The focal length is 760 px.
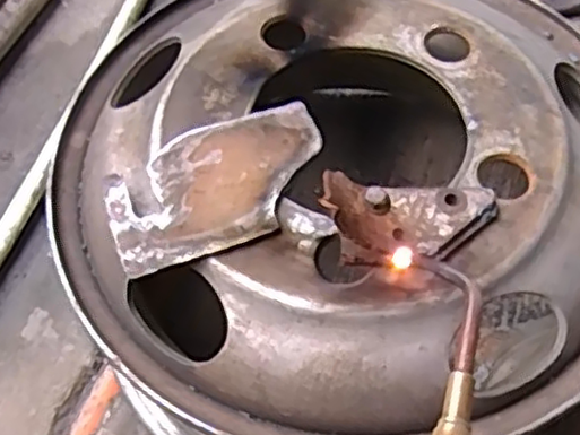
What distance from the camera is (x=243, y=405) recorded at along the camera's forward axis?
45.8cm

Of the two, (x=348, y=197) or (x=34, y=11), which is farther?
(x=34, y=11)

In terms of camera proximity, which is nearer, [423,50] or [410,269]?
[410,269]

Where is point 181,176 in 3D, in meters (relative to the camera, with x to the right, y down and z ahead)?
(-0.071, -0.027, 0.497)

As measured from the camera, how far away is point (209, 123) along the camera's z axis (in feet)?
1.719

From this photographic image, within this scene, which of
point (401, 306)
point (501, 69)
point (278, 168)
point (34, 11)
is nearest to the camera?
point (401, 306)

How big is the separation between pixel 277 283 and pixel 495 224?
0.141 meters

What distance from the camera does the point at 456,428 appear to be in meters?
0.356

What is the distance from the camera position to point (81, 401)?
642 mm

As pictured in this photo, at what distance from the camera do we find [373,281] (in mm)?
456

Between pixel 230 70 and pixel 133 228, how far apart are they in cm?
14.8

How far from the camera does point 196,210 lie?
482 mm

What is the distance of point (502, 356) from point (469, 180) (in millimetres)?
166

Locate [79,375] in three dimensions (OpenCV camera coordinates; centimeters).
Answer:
(-17.9, 13.4, 64.7)

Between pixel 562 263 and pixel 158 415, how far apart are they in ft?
1.079

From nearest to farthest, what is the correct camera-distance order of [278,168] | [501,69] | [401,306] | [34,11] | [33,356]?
[401,306]
[278,168]
[501,69]
[33,356]
[34,11]

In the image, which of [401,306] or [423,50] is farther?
[423,50]

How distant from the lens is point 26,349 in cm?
66.6

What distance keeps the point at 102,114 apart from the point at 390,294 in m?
0.265

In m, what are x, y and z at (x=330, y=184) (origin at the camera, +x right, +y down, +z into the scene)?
(0.025, -0.020, 0.464)

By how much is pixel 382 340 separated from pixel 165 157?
0.187 meters

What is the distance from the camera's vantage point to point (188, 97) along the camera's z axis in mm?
541

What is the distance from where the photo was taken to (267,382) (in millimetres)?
451
